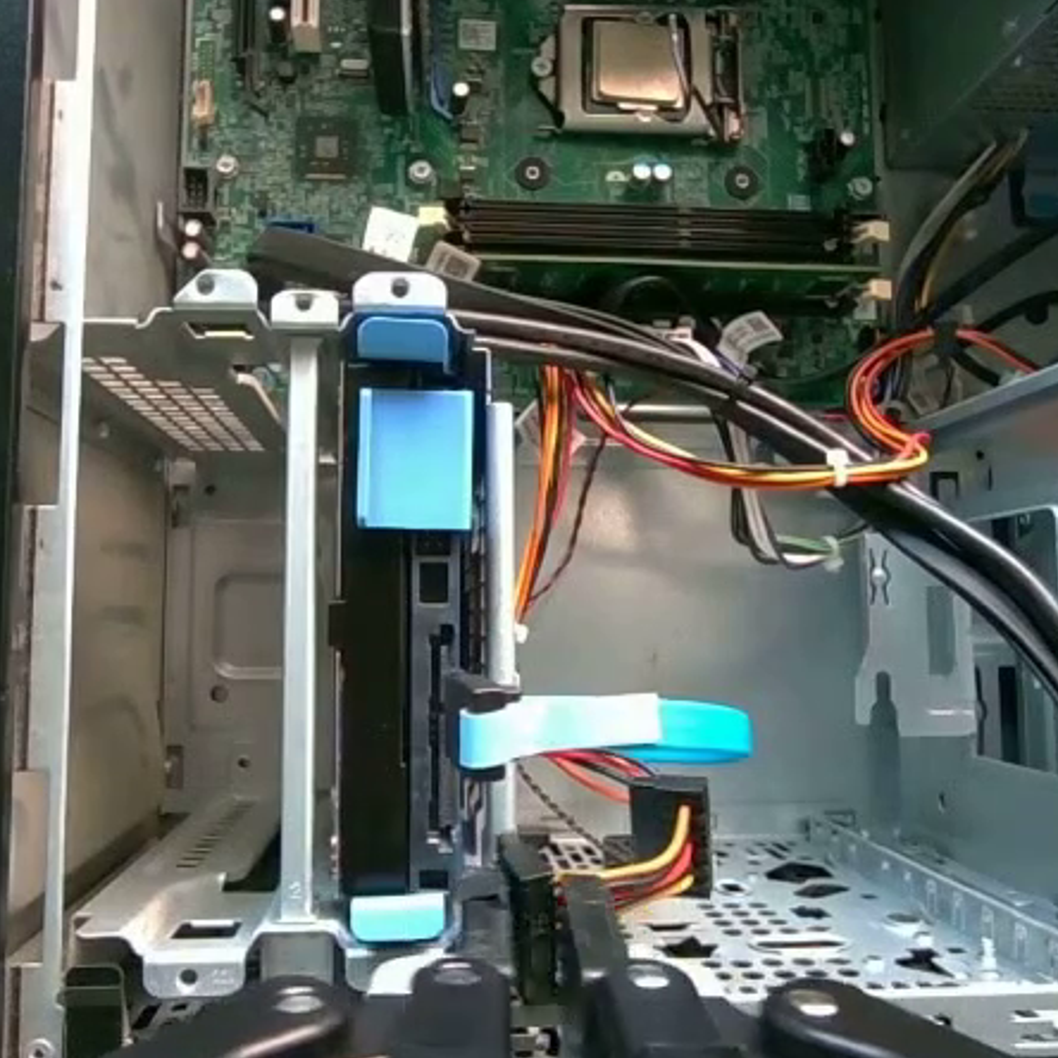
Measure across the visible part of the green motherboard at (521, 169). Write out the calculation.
Real span ≈ 24.1 cm
Edges: (184, 169), (873, 169)
Span in pixels = 873 − 184 = 689 px
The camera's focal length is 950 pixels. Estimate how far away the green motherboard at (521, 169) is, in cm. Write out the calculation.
Depth = focal length × real span / span in pixels = 950 × 24.1 / 689 = 33.2 cm
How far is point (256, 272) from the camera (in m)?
0.27
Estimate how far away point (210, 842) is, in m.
0.24
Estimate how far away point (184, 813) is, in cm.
31.1
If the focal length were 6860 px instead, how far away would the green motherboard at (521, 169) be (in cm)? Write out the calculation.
Depth = focal length × real span / span in pixels = 6860 × 24.1 / 689 = 240.0 cm
